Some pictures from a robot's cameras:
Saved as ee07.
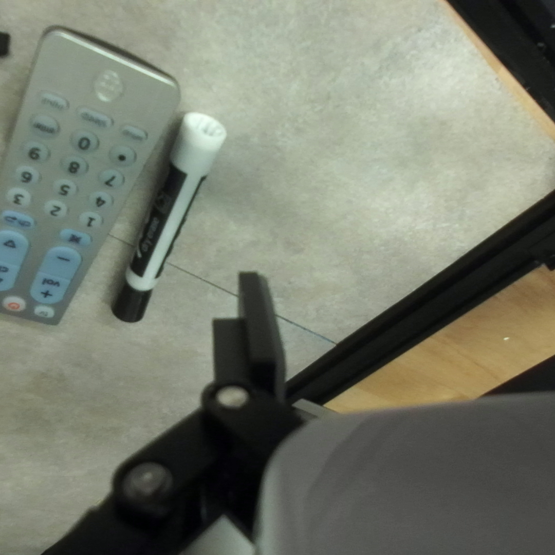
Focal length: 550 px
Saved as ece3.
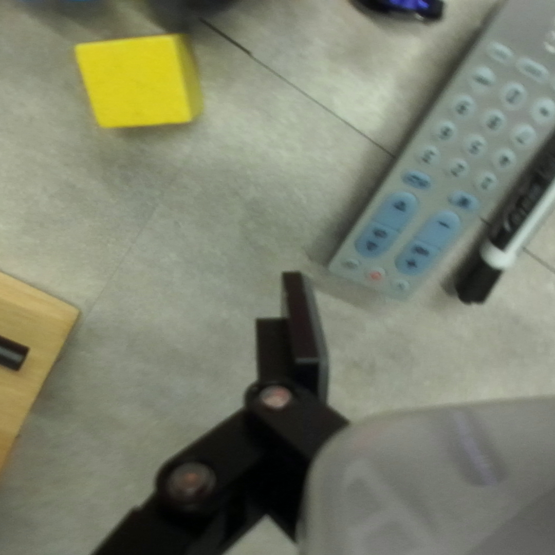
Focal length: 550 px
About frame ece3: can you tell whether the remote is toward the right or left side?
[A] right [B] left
[A]
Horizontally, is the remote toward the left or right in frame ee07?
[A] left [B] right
[A]
